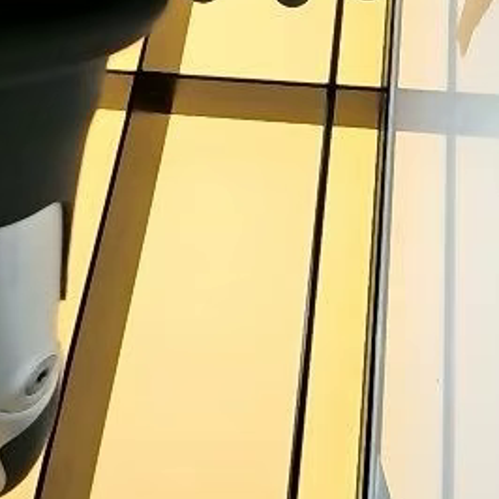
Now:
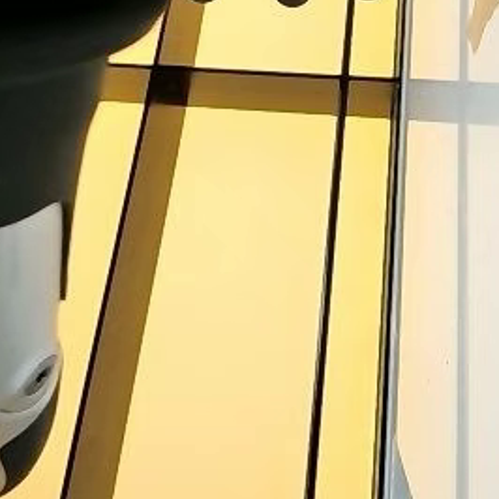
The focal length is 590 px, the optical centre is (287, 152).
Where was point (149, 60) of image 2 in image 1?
[132, 67]
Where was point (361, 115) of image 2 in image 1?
[347, 125]
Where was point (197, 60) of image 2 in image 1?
[183, 67]
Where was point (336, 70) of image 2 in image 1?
[324, 78]
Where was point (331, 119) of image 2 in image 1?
[317, 128]
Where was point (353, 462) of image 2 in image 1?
[335, 477]
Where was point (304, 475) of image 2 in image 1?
[286, 490]
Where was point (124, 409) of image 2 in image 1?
[104, 422]
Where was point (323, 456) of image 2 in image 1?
[305, 471]
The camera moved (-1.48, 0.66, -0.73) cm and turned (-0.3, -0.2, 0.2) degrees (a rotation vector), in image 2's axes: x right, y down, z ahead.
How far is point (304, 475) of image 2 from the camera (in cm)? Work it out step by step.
Match in image 1: (286, 490)
Lens distortion: small
Without the rotation = (286, 490) rotated by (0.3, 0.2, -0.2) degrees = (289, 486)
Shift in x = 289 − 304 = -15 px
Pixels from centre = 289 − 287 = 2 px
Depth = (focal length × move right − pixels from centre × move ahead) ÷ shift = (590 × (-1.48) − 2 × (-0.73)) ÷ (-15) = (-873.2 − (-1.46)) ÷ (-15) = -871.74 ÷ (-15) = 58.1 cm
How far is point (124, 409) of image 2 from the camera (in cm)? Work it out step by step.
Match in image 1: (104, 422)
Lens distortion: small
Without the rotation = (104, 422) rotated by (0.3, 0.2, -0.2) degrees = (108, 419)
Shift in x = 108 − 124 = -16 px
Pixels from centre = 108 − 287 = -179 px
Depth = (focal length × move right − pixels from centre × move ahead) ÷ shift = (590 × (-1.48) − (-179) × (-0.73)) ÷ (-16) = (-873.2 − 130.67) ÷ (-16) = -1003.87 ÷ (-16) = 62.7 cm
